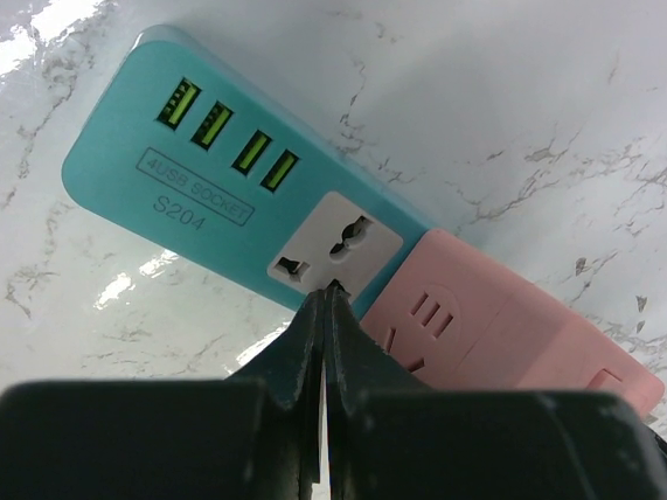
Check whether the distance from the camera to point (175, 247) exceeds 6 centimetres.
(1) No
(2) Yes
2
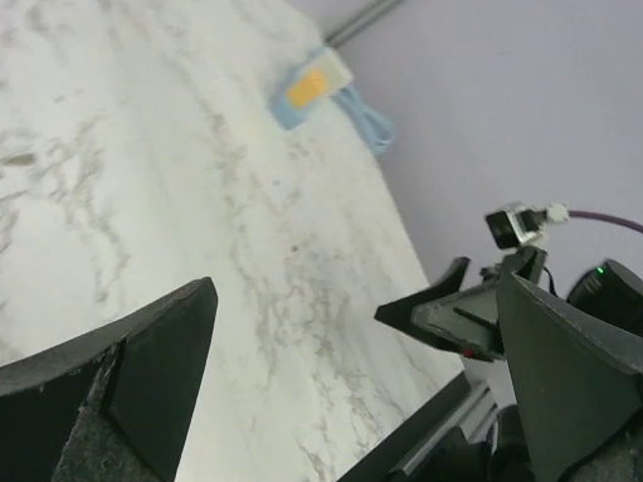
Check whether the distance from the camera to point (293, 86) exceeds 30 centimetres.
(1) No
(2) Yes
2
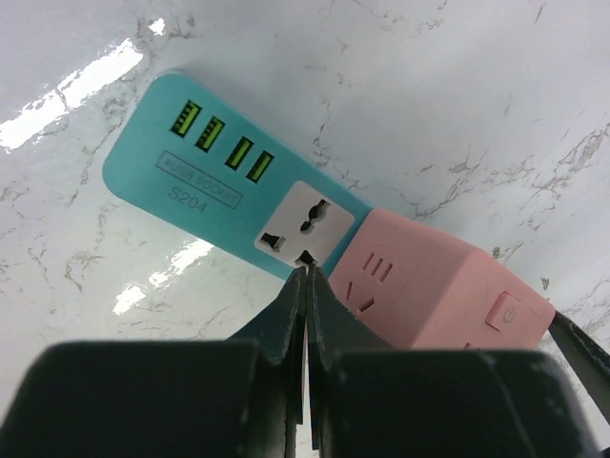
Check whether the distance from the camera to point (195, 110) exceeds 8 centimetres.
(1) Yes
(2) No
1
